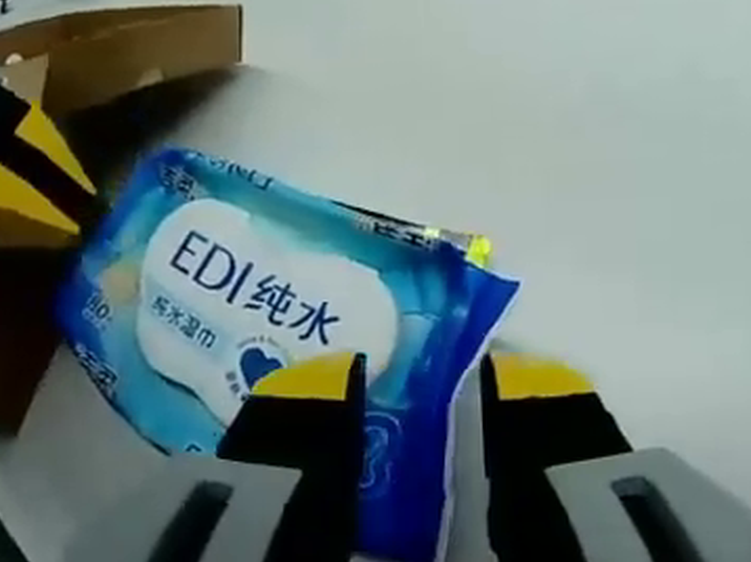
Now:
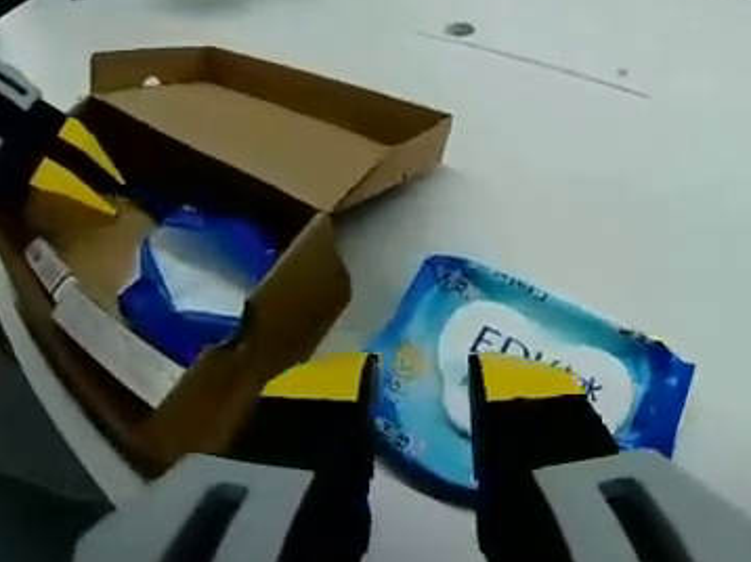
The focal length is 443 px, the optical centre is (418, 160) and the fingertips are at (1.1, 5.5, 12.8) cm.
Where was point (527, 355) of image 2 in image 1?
[234, 267]
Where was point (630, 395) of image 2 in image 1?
[398, 332]
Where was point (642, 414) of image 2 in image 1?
[421, 363]
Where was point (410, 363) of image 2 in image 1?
[117, 281]
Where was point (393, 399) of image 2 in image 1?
[98, 326]
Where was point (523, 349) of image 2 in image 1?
[229, 258]
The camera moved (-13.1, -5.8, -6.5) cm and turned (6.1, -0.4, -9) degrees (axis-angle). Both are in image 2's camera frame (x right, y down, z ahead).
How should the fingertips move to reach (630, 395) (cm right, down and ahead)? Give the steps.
Match in image 1: (398, 332)
Lens distortion: too large to triangulate
Estimated depth ≈ 19.2 cm
Right of the camera ≈ 11.2 cm
Down from the camera ≈ 12.5 cm
From the fingertips = (right, down, depth) − fingertips = (11.2, 12.5, 19.2) − (1.1, 5.5, 12.8) = (10.1, 7.0, 6.4) cm
Would the fingertips close on that exact spot? no
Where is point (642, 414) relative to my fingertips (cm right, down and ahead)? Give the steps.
Match in image 1: (421, 363)
Lens distortion: too large to triangulate
Estimated depth ≈ 18.3 cm
Right of the camera ≈ 11.8 cm
Down from the camera ≈ 13.3 cm
From the fingertips = (right, down, depth) − fingertips = (11.8, 13.3, 18.3) − (1.1, 5.5, 12.8) = (10.7, 7.8, 5.5) cm
Would the fingertips close on that exact spot? no
